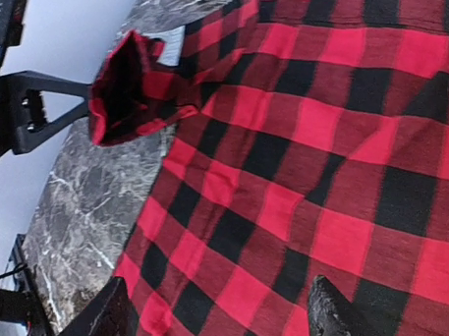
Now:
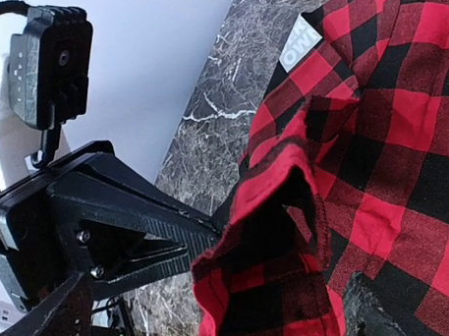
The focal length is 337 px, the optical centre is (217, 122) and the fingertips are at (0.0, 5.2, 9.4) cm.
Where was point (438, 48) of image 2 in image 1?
[277, 58]
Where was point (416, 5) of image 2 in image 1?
[267, 24]
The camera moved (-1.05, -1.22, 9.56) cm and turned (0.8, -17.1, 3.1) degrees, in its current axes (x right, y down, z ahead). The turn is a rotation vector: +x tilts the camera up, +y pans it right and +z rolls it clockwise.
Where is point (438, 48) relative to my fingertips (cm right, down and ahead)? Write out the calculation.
In image 1: (277, 58)
Lens distortion: too large to triangulate
Depth by eye ≈ 20.7 cm
Right of the camera ≈ 16.3 cm
Down from the camera ≈ -5.4 cm
Offset = (right, down, depth) − fingertips = (16.3, -5.4, 20.7) − (0.0, 5.2, 9.4) = (16.3, -10.6, 11.3) cm
Is that point where the fingertips would close? no
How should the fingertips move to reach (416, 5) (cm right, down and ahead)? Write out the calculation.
In image 1: (267, 24)
Lens distortion: too large to triangulate
Depth by eye ≈ 23.1 cm
Right of the camera ≈ 16.3 cm
Down from the camera ≈ -9.6 cm
Offset = (right, down, depth) − fingertips = (16.3, -9.6, 23.1) − (0.0, 5.2, 9.4) = (16.3, -14.8, 13.7) cm
Is that point where the fingertips would close? no
